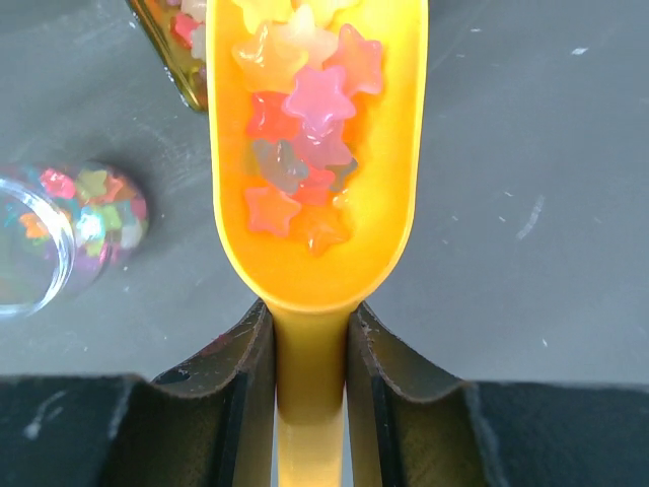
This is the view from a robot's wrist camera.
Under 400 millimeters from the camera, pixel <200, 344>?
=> Yes
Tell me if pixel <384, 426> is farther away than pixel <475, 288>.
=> No
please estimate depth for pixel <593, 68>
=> 315 millimeters
